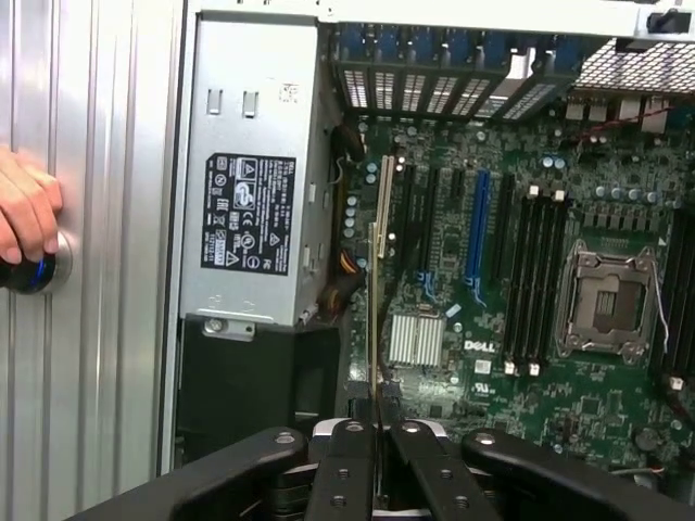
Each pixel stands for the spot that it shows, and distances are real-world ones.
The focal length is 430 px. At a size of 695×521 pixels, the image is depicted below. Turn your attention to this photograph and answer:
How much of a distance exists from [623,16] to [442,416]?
1.033 feet

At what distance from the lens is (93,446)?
0.432 m

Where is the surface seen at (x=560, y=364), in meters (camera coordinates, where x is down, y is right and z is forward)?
(0.086, 0.187, 0.370)

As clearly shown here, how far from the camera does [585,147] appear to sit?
0.352m

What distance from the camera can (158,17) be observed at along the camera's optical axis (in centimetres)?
39.3

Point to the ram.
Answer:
[378,293]

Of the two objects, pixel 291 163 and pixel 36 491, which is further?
pixel 36 491

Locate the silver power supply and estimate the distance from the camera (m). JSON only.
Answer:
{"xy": [256, 195], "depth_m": 0.234}

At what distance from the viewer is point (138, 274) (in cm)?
41.8

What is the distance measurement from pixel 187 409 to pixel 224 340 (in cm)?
4.8

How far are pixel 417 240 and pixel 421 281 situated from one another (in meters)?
0.036

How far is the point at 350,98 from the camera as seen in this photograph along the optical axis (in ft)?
1.092

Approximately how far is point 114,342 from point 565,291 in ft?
1.401

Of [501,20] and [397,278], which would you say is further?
[397,278]

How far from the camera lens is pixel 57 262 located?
41.2cm

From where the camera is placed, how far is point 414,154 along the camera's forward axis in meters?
0.366

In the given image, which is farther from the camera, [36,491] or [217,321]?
[36,491]

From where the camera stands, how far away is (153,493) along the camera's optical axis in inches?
3.09

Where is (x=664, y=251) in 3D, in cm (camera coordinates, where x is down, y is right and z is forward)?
(-1.2, 26.6, 35.4)
